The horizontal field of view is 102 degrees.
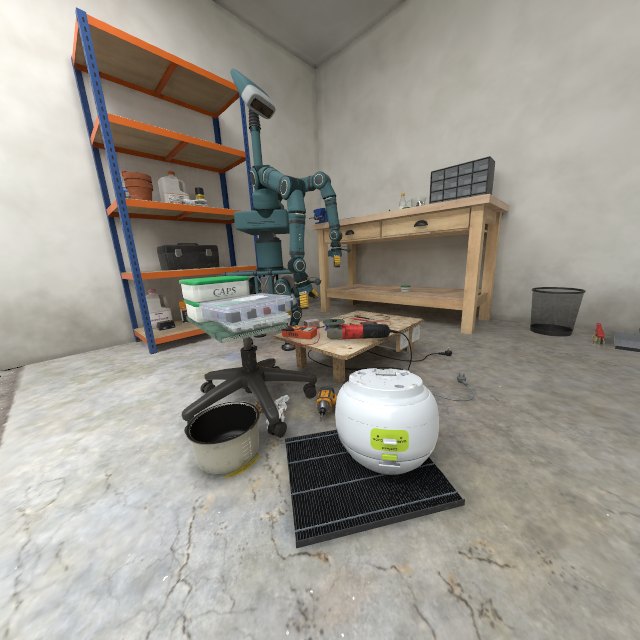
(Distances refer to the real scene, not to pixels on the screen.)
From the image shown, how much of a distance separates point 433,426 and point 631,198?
2069mm

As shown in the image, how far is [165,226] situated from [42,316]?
97.9 centimetres

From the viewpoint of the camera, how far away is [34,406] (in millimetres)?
1096

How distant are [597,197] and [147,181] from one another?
2881 mm

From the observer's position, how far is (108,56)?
152.6cm

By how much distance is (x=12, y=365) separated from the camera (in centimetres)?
154.5

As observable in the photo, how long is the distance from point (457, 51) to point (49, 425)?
3.349 m

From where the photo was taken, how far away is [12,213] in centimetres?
146.9

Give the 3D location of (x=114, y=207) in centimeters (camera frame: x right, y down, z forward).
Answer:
(-124.5, -68.2, 154.9)

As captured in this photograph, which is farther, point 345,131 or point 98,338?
point 345,131

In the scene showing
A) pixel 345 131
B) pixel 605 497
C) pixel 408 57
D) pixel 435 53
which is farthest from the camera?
pixel 345 131

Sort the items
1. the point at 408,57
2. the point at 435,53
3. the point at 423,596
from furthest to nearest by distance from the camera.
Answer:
the point at 408,57 > the point at 435,53 > the point at 423,596

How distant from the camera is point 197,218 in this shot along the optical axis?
7.131ft

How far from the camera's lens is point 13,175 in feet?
4.770

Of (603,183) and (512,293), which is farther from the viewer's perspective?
(512,293)

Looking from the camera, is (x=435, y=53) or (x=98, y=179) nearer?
(x=98, y=179)

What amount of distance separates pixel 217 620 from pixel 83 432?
2.750ft

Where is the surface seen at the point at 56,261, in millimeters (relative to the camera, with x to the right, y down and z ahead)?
(-1669, -370, 1619)

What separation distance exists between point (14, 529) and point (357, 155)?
325.1 centimetres

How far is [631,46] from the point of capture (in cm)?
142.1

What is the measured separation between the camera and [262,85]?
2436mm

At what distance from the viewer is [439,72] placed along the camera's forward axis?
2.057 meters

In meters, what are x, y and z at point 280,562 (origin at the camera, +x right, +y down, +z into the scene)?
(-0.076, 0.464, 0.489)
